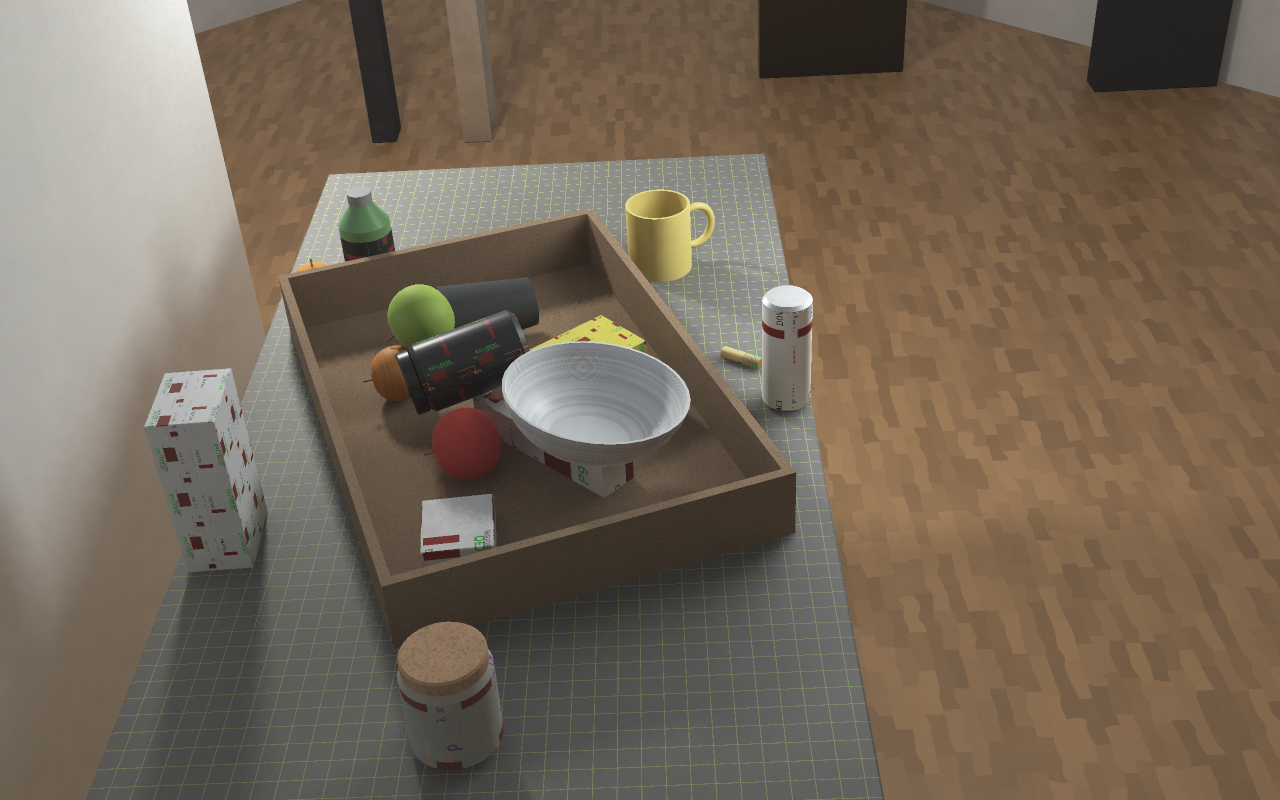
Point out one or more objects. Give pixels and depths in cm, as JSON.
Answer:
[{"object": "mug", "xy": [663, 233], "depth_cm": 177.0}, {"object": "jar", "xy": [449, 695], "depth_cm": 112.4}]

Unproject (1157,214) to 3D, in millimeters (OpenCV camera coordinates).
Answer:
(1139, -408, 3140)

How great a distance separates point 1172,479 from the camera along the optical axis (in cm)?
238.4

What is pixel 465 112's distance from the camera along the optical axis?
357.9cm

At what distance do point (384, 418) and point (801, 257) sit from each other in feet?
5.371

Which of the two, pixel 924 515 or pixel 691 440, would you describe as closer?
pixel 691 440

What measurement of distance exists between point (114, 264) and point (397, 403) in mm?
387

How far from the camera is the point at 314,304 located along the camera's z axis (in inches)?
68.59

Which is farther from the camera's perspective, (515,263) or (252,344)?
(252,344)

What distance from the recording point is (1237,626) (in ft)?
6.881

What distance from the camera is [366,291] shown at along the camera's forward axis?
1758 mm

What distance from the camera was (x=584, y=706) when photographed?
122.3cm

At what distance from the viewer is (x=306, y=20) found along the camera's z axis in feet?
14.560

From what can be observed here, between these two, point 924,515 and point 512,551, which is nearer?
point 512,551

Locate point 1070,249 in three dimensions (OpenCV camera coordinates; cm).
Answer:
(91.5, -32.0, 303.3)

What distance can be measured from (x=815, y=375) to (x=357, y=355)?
47.10 inches

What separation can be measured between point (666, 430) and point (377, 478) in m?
0.328

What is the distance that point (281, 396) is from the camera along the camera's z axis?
163.7 cm
